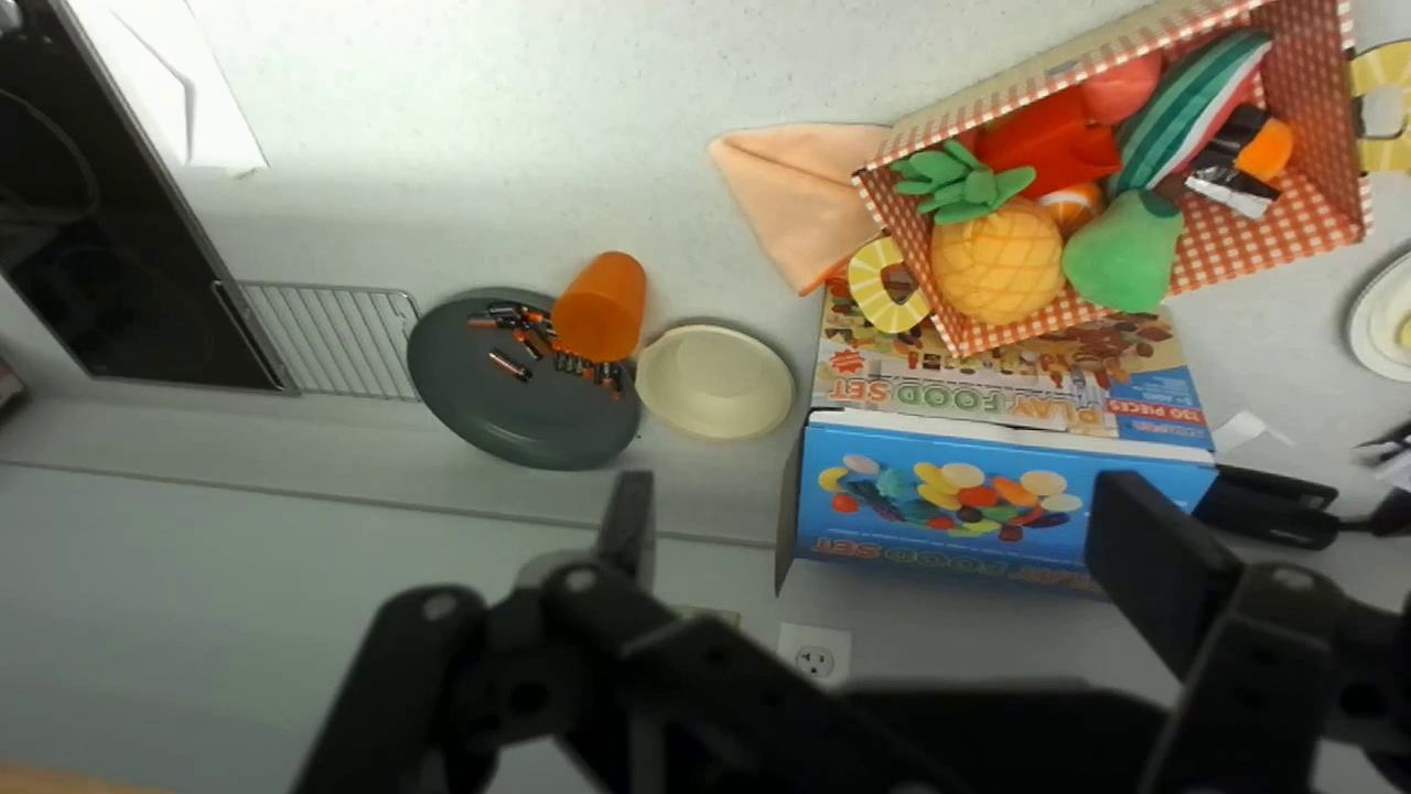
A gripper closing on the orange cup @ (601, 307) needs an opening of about 10.2 cm.
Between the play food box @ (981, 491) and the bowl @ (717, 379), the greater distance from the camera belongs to the bowl.
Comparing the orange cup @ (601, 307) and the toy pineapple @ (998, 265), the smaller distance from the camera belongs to the toy pineapple.
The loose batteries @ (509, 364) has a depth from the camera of 85.0 cm.
